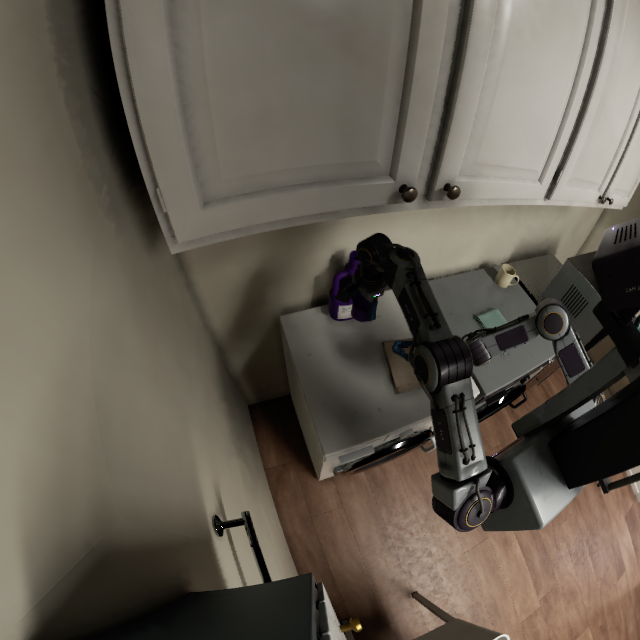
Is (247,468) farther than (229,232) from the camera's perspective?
Yes

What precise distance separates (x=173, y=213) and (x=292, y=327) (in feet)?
2.48

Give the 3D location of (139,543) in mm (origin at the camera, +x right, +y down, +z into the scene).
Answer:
(-193, 239, 207)

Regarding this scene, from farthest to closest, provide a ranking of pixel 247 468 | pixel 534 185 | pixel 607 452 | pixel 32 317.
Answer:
pixel 247 468
pixel 534 185
pixel 607 452
pixel 32 317

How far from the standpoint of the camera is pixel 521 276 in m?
1.32

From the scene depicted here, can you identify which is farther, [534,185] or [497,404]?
[497,404]

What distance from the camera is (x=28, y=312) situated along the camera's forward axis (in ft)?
0.52

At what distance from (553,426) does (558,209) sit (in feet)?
4.75

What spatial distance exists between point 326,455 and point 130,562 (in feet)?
2.26

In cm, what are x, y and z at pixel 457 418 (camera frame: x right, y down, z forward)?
(21.0, 15.0, 39.8)

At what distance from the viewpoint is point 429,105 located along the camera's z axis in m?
0.34

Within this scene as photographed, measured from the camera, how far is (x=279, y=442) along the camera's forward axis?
1.62m

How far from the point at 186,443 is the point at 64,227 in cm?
42.7

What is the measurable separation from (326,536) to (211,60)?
182.2cm

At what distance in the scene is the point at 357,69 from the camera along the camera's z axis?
27.6 cm

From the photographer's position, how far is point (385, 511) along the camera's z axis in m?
1.38

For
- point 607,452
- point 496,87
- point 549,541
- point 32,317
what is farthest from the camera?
point 549,541

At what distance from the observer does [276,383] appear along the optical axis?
64.40 inches

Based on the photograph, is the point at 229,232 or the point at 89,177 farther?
the point at 229,232

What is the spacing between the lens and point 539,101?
342 millimetres

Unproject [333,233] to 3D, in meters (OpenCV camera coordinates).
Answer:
(0.044, -0.281, 0.926)

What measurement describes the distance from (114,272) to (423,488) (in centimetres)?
177.3

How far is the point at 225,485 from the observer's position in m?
0.64
